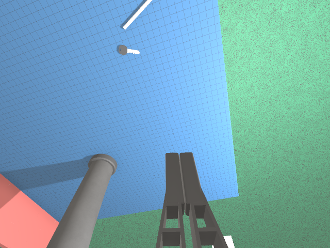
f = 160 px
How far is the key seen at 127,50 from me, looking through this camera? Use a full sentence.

The key seen at 127,50 sits 13.9 in from the camera.

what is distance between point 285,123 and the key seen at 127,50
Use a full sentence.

In the real scene, point 285,123 and the key seen at 127,50 are separated by 58.4 in, point to point.

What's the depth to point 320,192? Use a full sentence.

Along the camera's viewing axis, point 320,192 is 71.1 in out.

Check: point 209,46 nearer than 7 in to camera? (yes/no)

No.

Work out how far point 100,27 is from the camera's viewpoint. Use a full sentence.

In this image, the depth of point 100,27 is roughly 13.2 in.

